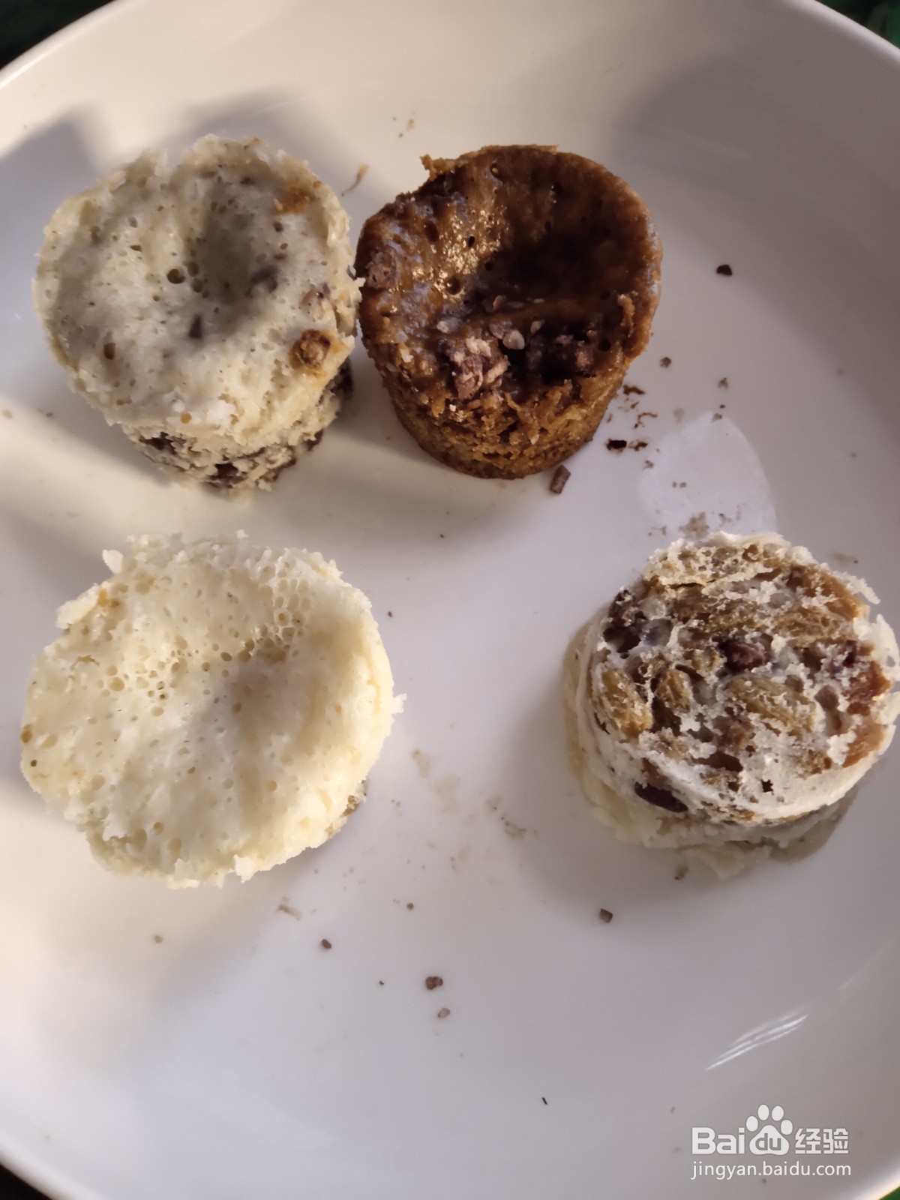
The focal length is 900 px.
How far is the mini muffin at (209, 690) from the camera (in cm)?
16.1
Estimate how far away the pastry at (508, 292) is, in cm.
18.2
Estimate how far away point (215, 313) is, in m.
0.159
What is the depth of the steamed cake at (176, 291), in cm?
18.0
